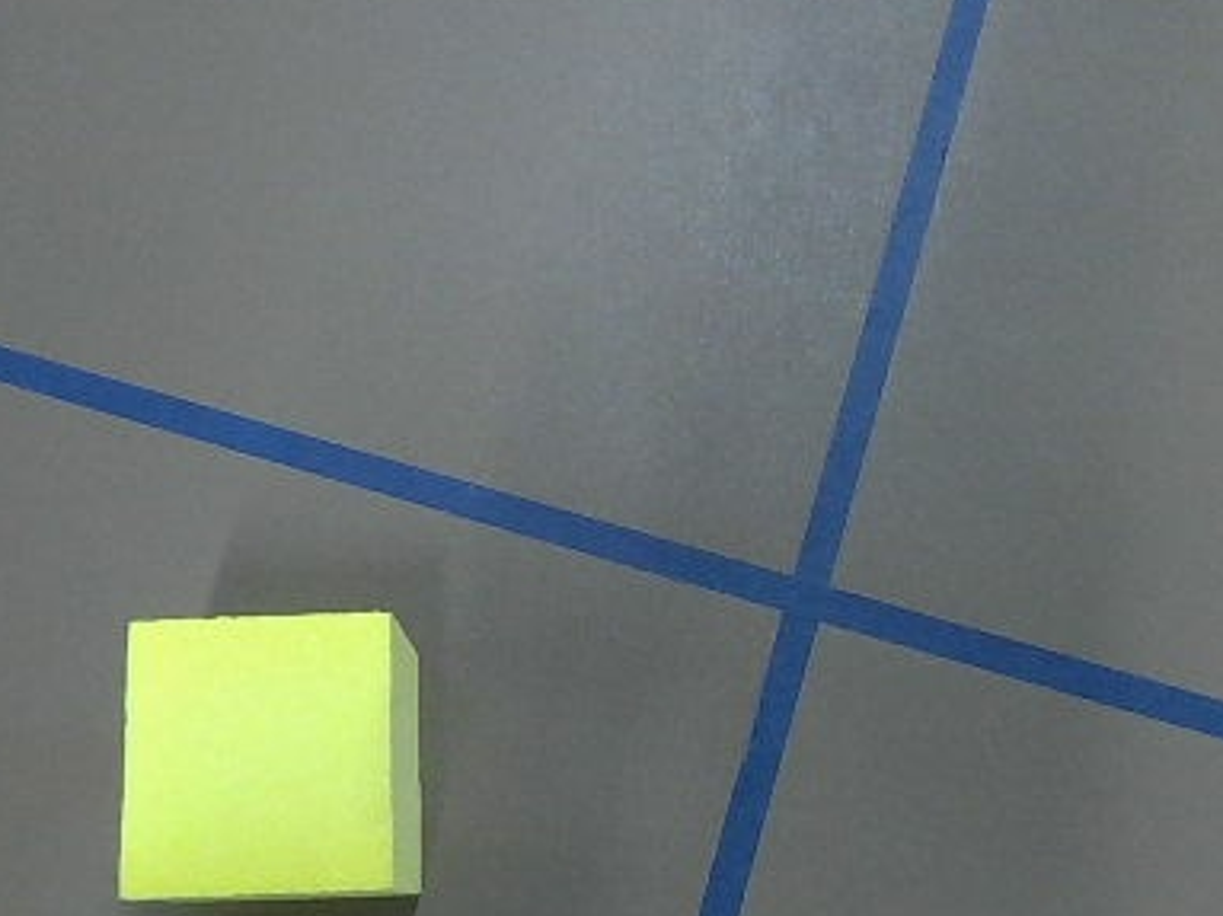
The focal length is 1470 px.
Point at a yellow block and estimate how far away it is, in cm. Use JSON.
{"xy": [269, 729], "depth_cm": 32.8}
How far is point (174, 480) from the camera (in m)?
0.405
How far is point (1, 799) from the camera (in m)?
0.384
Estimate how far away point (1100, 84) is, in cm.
43.4
